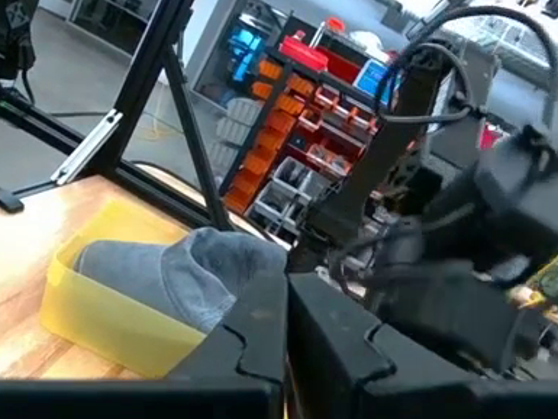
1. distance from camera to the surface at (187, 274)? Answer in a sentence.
From the viewpoint of this photo, the surface at (187, 274) is 427 millimetres away.
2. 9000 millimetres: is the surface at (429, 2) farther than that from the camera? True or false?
False
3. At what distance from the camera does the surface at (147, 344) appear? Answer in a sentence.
The scene depth at the surface at (147, 344) is 370 millimetres.
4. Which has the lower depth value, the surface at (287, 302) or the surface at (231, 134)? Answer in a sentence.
Between the surface at (231, 134) and the surface at (287, 302), the nearer to the camera turns out to be the surface at (287, 302).
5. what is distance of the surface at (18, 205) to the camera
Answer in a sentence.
The distance from the camera to the surface at (18, 205) is 501 millimetres.
